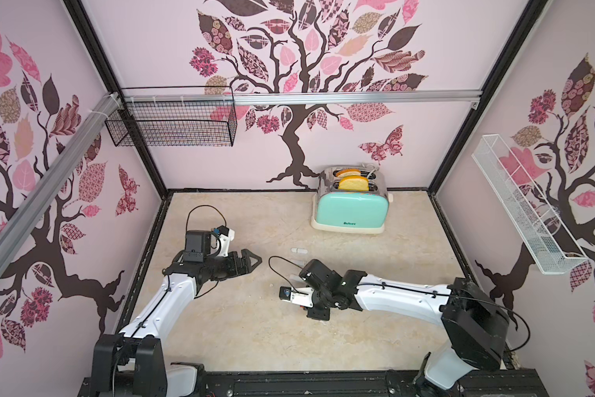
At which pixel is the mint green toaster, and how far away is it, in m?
(347, 201), 0.983 m
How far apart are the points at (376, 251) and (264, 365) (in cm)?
54.2
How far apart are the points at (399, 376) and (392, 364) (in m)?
0.035
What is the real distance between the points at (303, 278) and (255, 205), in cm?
55.7
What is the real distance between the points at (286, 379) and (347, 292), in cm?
36.4
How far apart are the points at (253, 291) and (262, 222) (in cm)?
29.1
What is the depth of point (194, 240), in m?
0.680
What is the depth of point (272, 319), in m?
0.881
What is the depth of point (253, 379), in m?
0.784
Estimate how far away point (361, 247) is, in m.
1.052
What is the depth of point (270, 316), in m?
0.889
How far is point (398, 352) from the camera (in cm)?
82.5
